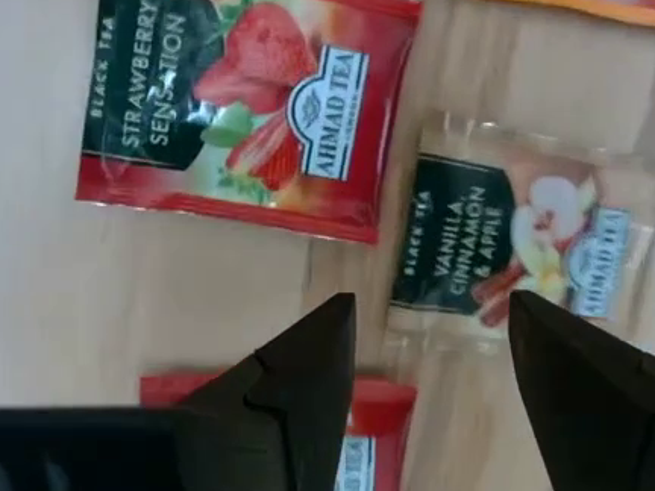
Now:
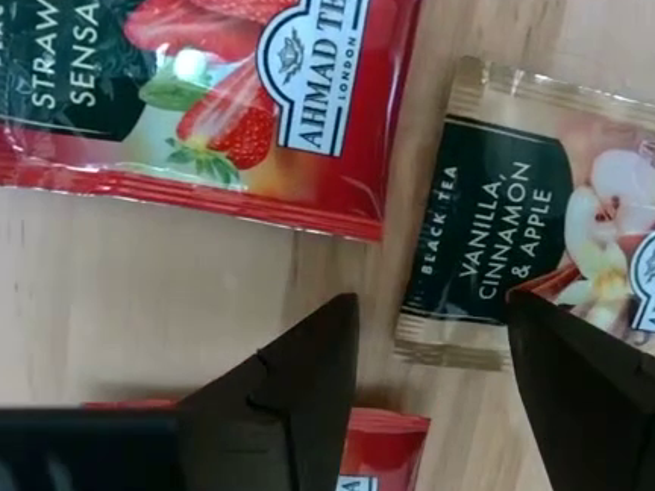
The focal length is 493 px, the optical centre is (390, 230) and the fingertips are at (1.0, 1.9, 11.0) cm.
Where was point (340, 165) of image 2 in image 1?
[346, 188]
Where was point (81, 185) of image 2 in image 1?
[153, 203]
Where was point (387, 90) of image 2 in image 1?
[380, 132]
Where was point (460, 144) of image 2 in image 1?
[430, 174]
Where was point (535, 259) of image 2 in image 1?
[492, 261]
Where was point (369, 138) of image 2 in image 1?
[367, 168]
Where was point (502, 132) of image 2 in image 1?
[461, 165]
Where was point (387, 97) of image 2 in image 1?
[380, 138]
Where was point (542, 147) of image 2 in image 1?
[491, 175]
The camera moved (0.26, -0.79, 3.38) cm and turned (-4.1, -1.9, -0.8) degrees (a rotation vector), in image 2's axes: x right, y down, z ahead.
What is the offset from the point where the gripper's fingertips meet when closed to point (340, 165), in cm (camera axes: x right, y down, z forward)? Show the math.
Match in image 1: (346, 188)
Lens distortion: small
Without the rotation = (346, 188) rotated by (4.1, 1.9, 0.8) degrees = (363, 152)
Disparity in x = 363 − 340 = 23 px
Pixels from centre = 363 − 390 = -27 px
Depth = (focal length × move right − pixels from centre × move ahead) / disparity = (493 × 0.26 − (-27) × 3.38) / 23 = (128.18 − (-91.26)) / 23 = 219.44 / 23 = 9.5 cm
Right of the camera = (x − centre x) × depth / focal length = (340 − 390) × 9.5 / 493 = -1.0 cm
Down from the camera = (y − centre y) × depth / focal length = (165 − 230) × 9.5 / 493 = -1.3 cm
From the fingertips = (right, down, depth) − fingertips = (-1.0, -1.3, 9.5) − (1.0, 1.9, 11.0) = (-2.0, -3.2, -1.5) cm
Would closing now pinch that exact spot? no
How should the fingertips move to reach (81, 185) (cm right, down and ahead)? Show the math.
Match in image 1: (153, 203)
Lens distortion: small
Without the rotation = (153, 203) rotated by (4.1, 1.9, 0.8) degrees = (172, 165)
Disparity in x = 172 − 81 = 91 px
Pixels from centre = 172 − 390 = -218 px
Depth = (focal length × move right − pixels from centre × move ahead) / disparity = (493 × 0.26 − (-218) × 3.38) / 91 = (128.18 − (-736.84)) / 91 = 865.02 / 91 = 9.5 cm
Right of the camera = (x − centre x) × depth / focal length = (81 − 390) × 9.5 / 493 = -6.0 cm
Down from the camera = (y − centre y) × depth / focal length = (185 − 230) × 9.5 / 493 = -0.9 cm
From the fingertips = (right, down, depth) − fingertips = (-6.0, -0.9, 9.5) − (1.0, 1.9, 11.0) = (-7.0, -2.8, -1.5) cm
Would closing now pinch that exact spot? no
